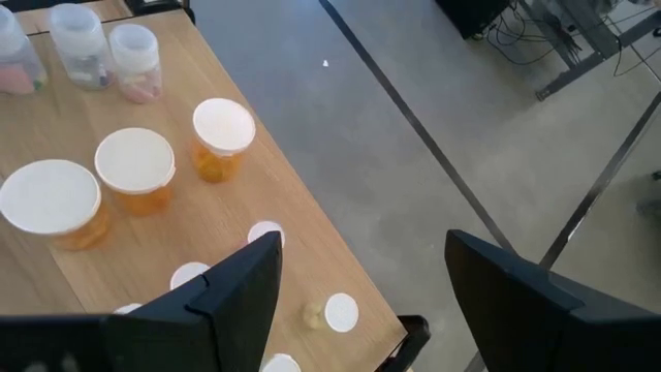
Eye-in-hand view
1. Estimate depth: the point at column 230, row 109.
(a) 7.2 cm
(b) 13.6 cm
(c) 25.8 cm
c
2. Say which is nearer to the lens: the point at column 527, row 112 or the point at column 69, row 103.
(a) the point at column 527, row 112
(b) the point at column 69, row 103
b
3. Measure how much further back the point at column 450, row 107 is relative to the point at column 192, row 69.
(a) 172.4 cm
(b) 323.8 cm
a
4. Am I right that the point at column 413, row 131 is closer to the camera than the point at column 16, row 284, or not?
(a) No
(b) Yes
a
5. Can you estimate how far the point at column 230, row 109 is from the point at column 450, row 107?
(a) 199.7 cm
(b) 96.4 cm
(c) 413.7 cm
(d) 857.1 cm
a
